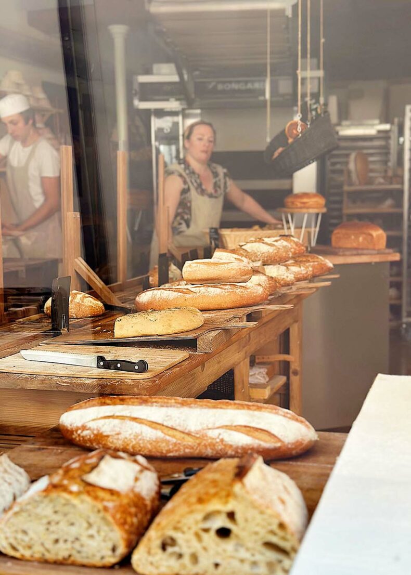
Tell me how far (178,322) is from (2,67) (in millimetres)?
3472

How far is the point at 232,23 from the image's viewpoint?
18.7 ft

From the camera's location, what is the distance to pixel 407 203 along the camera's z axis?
7.09 metres

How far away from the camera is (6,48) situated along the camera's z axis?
462 cm

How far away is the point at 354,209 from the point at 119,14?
3.22 m

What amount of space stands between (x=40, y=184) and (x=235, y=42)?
307 cm

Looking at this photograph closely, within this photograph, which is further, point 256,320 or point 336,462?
point 256,320

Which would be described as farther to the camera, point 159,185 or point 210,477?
point 159,185

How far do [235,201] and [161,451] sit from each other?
14.4 feet

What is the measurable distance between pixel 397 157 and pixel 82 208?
16.1ft

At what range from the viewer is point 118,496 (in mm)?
699

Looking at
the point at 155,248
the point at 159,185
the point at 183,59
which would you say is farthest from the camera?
the point at 183,59

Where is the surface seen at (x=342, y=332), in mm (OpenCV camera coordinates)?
(774, 258, 3887)

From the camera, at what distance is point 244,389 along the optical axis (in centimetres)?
229

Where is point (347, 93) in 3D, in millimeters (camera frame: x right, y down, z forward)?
(1550, -2125, 7500)

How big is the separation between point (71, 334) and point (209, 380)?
0.39 meters

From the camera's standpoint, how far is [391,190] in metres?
7.27

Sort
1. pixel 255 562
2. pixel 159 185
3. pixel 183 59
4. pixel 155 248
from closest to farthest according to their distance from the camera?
pixel 255 562
pixel 159 185
pixel 155 248
pixel 183 59

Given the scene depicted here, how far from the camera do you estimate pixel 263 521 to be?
25.5 inches

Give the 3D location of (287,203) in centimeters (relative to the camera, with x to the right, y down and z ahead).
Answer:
(54, -56, 451)

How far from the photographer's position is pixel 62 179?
244cm

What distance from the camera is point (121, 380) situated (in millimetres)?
1397

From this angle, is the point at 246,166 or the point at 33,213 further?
the point at 246,166
